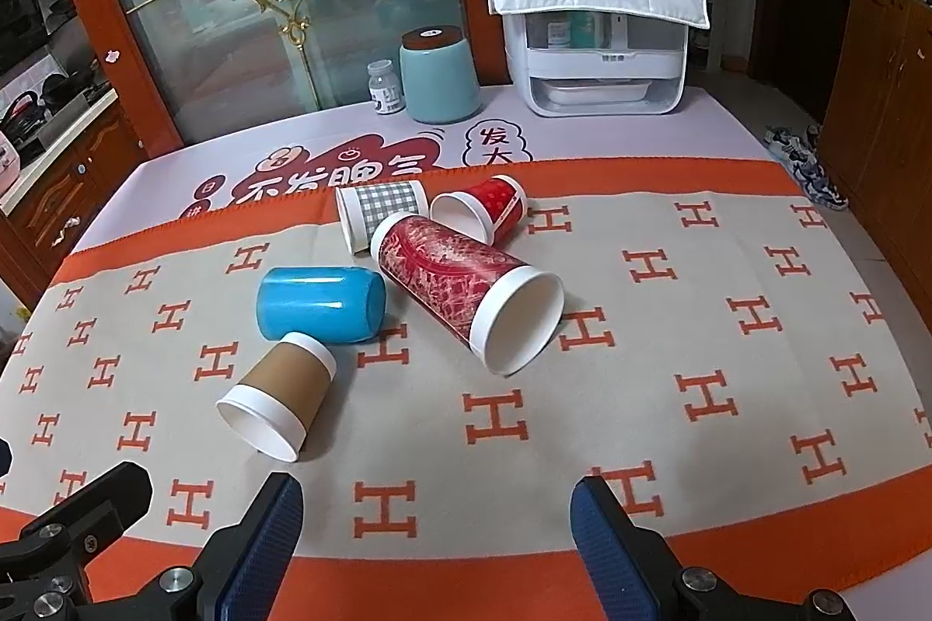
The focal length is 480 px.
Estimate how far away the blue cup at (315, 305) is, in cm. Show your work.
Real span ≈ 12.0 cm
Edge pixels: (256, 305), (385, 305)
Span in the image = 385 - 256 = 129 px
Distance from the camera = focal length × real span / span in the image = 480 × 12.0 / 129 = 44.7 cm
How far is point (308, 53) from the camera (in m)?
0.756
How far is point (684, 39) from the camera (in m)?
0.518
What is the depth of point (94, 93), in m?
1.525
